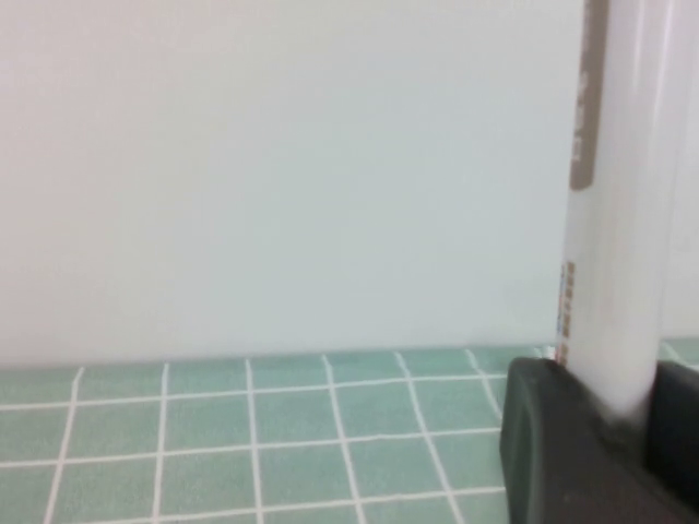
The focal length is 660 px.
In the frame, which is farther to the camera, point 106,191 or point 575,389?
point 106,191

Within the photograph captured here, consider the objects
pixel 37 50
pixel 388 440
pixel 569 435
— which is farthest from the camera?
pixel 388 440

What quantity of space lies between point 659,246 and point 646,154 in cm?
1.5

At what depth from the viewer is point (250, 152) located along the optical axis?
1.135ft

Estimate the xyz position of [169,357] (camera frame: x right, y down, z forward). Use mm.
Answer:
(-106, 53, 405)

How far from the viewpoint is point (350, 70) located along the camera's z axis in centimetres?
33.3

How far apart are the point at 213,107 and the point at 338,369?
174 millimetres

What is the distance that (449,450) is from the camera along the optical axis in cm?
35.5

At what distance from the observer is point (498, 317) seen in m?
0.431

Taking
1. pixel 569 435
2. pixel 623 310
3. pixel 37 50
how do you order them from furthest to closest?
pixel 37 50, pixel 623 310, pixel 569 435

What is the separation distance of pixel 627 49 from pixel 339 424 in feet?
0.975

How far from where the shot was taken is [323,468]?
1.108ft

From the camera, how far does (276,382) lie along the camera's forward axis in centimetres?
39.3

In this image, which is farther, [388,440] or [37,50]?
[388,440]

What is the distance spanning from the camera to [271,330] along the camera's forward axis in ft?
1.334

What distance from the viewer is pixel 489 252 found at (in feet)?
1.322

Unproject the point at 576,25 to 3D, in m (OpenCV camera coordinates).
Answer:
(0.119, -0.126, 0.342)

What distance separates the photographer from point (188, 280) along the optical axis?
379 millimetres

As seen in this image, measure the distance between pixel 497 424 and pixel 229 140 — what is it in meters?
0.214

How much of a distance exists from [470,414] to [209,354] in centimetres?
16.1

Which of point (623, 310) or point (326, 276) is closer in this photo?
point (623, 310)

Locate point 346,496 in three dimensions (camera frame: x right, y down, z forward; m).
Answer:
(0.002, 0.110, 0.324)

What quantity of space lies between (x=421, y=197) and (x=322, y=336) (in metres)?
0.109
